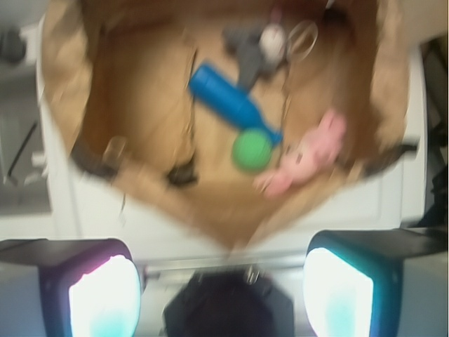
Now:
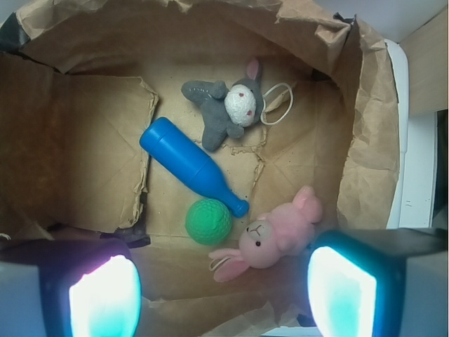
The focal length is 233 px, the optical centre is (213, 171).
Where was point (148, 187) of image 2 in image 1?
[193, 129]
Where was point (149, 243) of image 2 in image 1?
[199, 180]
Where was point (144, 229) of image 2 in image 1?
[193, 169]
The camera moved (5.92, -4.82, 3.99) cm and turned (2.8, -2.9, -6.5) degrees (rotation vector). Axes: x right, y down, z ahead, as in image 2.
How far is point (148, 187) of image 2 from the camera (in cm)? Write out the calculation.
Match in image 1: (193, 129)
Lens distortion: small
With the camera's turn undone = (193, 129) rotated by (-2.8, 2.9, 6.5) degrees = (209, 139)
Shift in x = 209 - 148 = 61 px
Pixels from centre = 209 - 213 = -4 px
Depth = (focal length × move right - pixels from centre × move ahead) / shift = (233 × 5.92 - (-4) × 3.99) / 61 = (1379.36 - (-15.96)) / 61 = 1395.32 / 61 = 22.9 cm
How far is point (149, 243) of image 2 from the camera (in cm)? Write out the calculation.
Match in image 1: (199, 180)
Lens distortion: small
With the camera's turn undone = (199, 180) rotated by (-2.8, 2.9, 6.5) degrees = (209, 190)
Shift in x = 209 - 149 = 60 px
Pixels from centre = 209 - 213 = -4 px
Depth = (focal length × move right - pixels from centre × move ahead) / shift = (233 × 5.92 - (-4) × 3.99) / 60 = (1379.36 - (-15.96)) / 60 = 1395.32 / 60 = 23.3 cm
